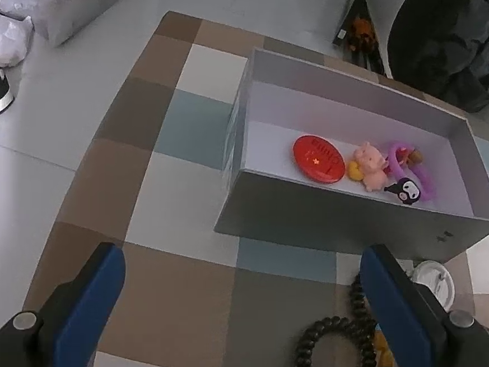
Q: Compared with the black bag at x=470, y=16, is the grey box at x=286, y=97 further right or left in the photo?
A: left
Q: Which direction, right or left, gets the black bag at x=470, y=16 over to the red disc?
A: left
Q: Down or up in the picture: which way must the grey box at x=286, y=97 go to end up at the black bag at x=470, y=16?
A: up
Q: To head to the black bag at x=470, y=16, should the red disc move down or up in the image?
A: up
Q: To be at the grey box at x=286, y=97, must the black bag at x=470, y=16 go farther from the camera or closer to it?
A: closer
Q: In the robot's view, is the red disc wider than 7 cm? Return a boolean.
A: false
